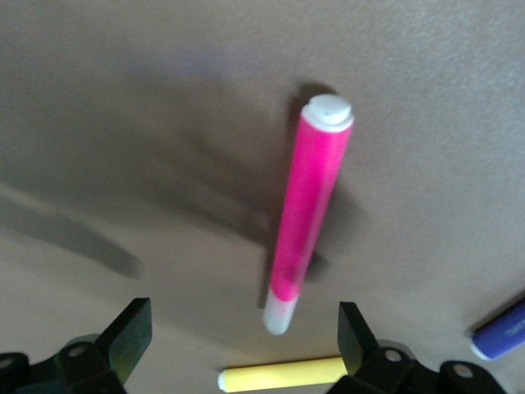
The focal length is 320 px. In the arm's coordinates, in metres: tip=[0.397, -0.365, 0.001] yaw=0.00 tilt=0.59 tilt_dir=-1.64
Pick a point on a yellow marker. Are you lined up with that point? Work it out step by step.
Yellow marker: pixel (320, 371)
Where the gripper would land: (246, 298)
Error right in the image ≈ 0.048 m
Error up in the image ≈ -0.083 m
Image right, in the arm's axes = (cos(yaw), sin(yaw)) = (cos(0.00), sin(0.00)) = (1.000, 0.000)
Image up, in the arm's axes = (-sin(yaw), cos(yaw)) = (0.000, 1.000)
Move = error right * image right + error up * image up = 0.048 * (1.000, 0.000) + (-0.083) * (0.000, 1.000) = (0.048, -0.083) m
Target = tip + move = (0.397, -0.365) + (0.048, -0.083) = (0.445, -0.448) m
Length of the move = sqrt(0.048^2 + (-0.083)^2) = 0.096 m
Lined up (within 0.02 m)? 0.096 >= 0.02, so no
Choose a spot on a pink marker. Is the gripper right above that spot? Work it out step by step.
Pink marker: pixel (326, 119)
Where the gripper would land: (246, 298)
Error right in the image ≈ 0.030 m
Error up in the image ≈ 0.112 m
Image right, in the arm's axes = (cos(yaw), sin(yaw)) = (cos(0.00), sin(0.00)) = (1.000, 0.000)
Image up, in the arm's axes = (-sin(yaw), cos(yaw)) = (0.000, 1.000)
Move = error right * image right + error up * image up = 0.030 * (1.000, 0.000) + 0.112 * (0.000, 1.000) = (0.030, 0.112) m
Target = tip + move = (0.397, -0.365) + (0.030, 0.112) = (0.427, -0.253) m
Length of the move = sqrt(0.030^2 + 0.112^2) = 0.116 m
Lined up (within 0.02 m)? 0.116 >= 0.02, so no
